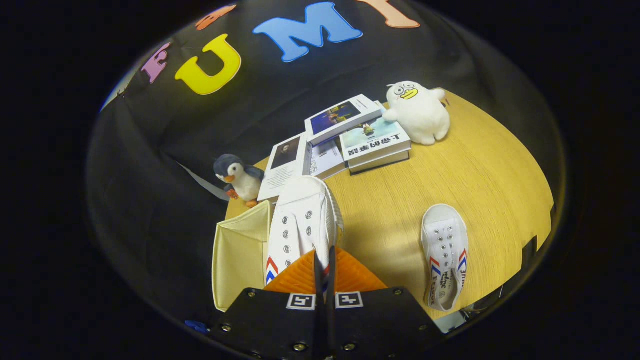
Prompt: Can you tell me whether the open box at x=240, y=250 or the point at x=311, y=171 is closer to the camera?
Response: open box at x=240, y=250

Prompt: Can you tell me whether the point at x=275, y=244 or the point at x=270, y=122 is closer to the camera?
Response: point at x=275, y=244

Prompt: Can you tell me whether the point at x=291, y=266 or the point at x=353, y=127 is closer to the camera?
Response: point at x=291, y=266

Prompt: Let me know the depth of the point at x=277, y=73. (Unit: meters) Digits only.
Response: 0.494

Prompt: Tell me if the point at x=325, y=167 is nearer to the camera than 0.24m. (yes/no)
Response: No

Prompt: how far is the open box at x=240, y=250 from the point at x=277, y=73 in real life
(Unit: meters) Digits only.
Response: 0.733

